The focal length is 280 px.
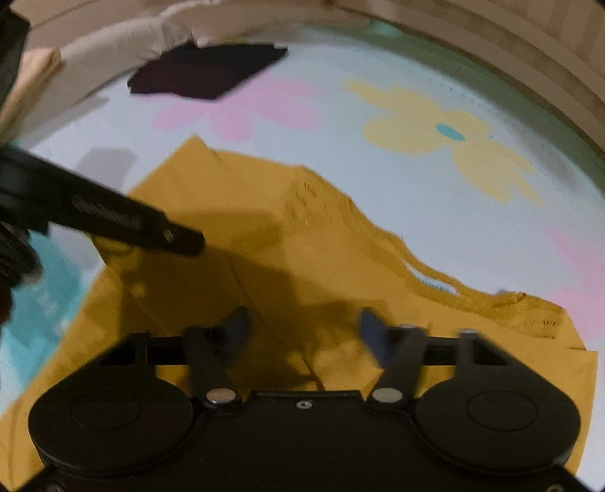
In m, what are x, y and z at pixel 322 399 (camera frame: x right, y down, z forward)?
(0.004, 0.034, 0.058)

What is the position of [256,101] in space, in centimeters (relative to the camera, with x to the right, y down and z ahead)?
(-6.5, -19.5, 32.1)

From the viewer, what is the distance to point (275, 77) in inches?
14.58

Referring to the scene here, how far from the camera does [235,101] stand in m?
0.317

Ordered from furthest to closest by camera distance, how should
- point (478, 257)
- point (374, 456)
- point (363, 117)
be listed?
point (363, 117)
point (478, 257)
point (374, 456)

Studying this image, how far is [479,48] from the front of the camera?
57.2 cm

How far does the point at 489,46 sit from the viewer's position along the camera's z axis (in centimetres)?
54.6

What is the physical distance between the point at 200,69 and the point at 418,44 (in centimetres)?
66.9

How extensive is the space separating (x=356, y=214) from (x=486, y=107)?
0.471 meters

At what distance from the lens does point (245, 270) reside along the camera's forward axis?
176mm

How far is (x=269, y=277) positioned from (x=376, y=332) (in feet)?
0.281

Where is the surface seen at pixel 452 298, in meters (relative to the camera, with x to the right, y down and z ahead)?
(0.104, 0.032, 0.181)

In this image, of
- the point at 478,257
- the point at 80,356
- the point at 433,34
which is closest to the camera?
the point at 80,356

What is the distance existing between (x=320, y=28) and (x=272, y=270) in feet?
2.524

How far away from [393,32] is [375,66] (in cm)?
44.6

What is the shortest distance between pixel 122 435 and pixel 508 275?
0.896 feet

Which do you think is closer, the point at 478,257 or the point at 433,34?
the point at 478,257

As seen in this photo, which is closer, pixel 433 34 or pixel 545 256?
pixel 545 256

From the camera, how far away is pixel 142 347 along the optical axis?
0.247 ft

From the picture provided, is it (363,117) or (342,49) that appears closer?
(363,117)

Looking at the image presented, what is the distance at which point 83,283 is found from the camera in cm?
15.6

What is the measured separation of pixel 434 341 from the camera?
85mm

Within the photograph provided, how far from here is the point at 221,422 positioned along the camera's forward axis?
0.049 meters
